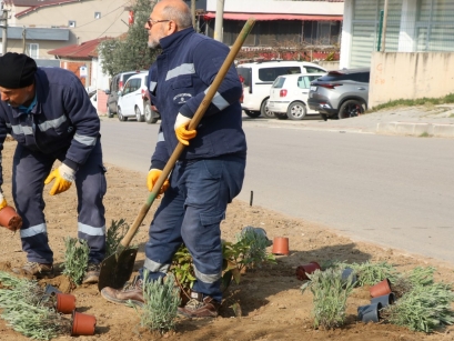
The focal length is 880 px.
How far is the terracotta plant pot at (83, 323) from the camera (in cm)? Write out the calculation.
Opposite edges: (71, 323), (96, 323)
Actual size: about 13.1 cm
Apparent size = 96 - 71 = 25 px
Depth = focal length * actual size / apparent size = 880 * 13.1 / 25 = 461.1 cm
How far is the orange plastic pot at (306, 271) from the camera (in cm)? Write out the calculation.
Opposite edges: (295, 275), (320, 267)
Actual size: about 17.9 cm
Apparent size = sqrt((320 - 295)^2 + (275 - 267)^2) = 26 px
Depth = focal length * actual size / apparent size = 880 * 17.9 / 26 = 605.8 cm
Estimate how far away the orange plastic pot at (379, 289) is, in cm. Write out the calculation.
Opposite edges: (369, 291), (391, 285)
Actual size: about 13.3 cm
Apparent size = sqrt((391 - 369)^2 + (291 - 285)^2) = 23 px
Depth = focal length * actual size / apparent size = 880 * 13.3 / 23 = 508.9 cm
